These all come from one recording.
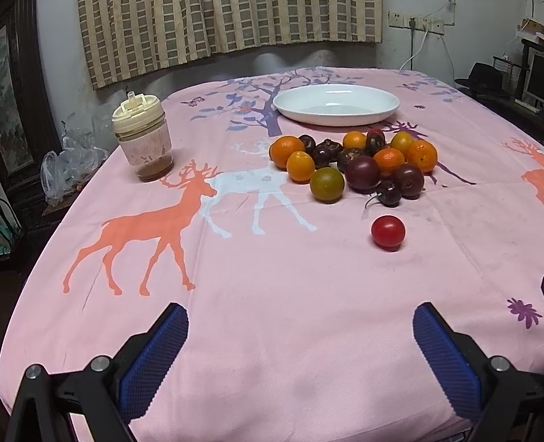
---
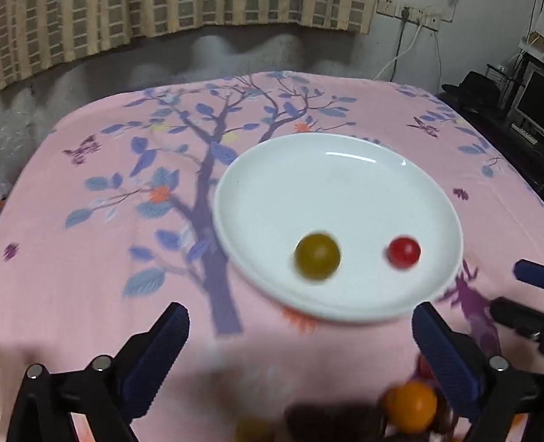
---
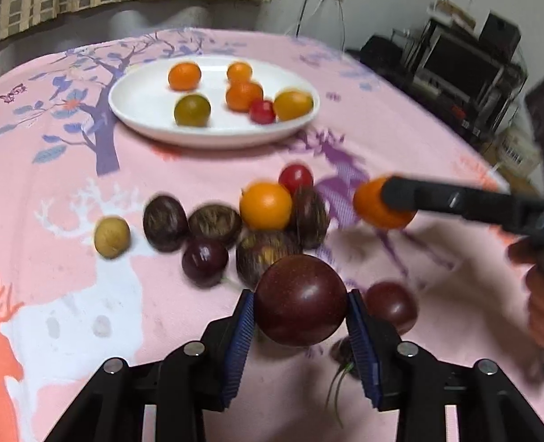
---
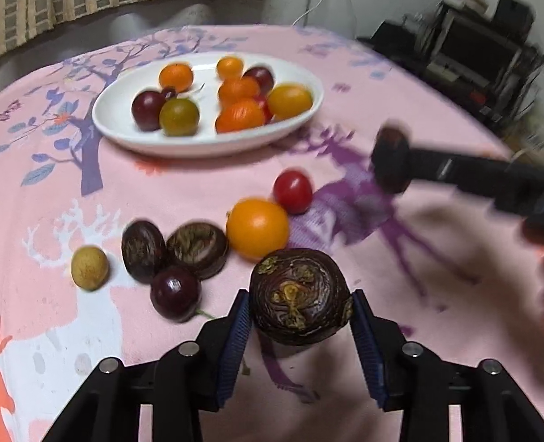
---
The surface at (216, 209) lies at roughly 20 centimetres from the camera.
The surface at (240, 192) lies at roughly 21 centimetres from the camera.
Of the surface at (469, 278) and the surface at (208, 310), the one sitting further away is the surface at (469, 278).
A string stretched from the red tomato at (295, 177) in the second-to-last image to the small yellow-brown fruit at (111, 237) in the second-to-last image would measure 14 centimetres.
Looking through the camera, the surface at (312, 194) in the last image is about 19 centimetres away.
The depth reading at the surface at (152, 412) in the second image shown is 15 centimetres.
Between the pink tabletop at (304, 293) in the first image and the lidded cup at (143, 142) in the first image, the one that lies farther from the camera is the lidded cup.
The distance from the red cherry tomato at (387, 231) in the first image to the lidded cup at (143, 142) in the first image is 34 centimetres.
